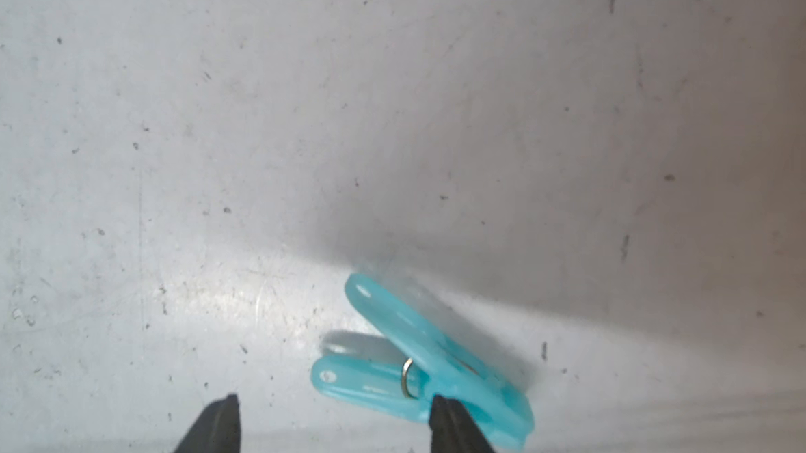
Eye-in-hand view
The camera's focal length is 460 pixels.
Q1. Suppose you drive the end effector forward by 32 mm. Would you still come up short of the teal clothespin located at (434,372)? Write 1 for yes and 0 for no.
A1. 0

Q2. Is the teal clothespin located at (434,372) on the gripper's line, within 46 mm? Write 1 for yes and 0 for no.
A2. 1

